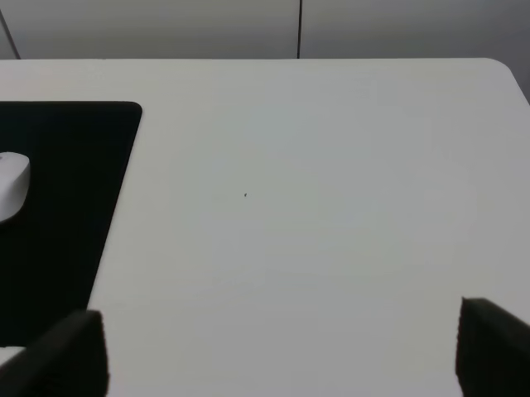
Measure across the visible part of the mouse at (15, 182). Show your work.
Real span ≈ 6.1 cm
Endpoints: (15, 153), (15, 214)
Span in the image = 214 − 153 = 61 px
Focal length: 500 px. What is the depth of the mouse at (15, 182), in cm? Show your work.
Depth = focal length × real span ÷ span in the image = 500 × 6.1 ÷ 61 = 50.0 cm
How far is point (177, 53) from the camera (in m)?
0.748
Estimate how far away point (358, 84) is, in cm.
61.6
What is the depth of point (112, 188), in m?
0.503
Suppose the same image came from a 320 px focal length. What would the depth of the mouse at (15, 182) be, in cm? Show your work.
Depth = focal length × real span ÷ span in the image = 320 × 6.1 ÷ 61 = 32.0 cm
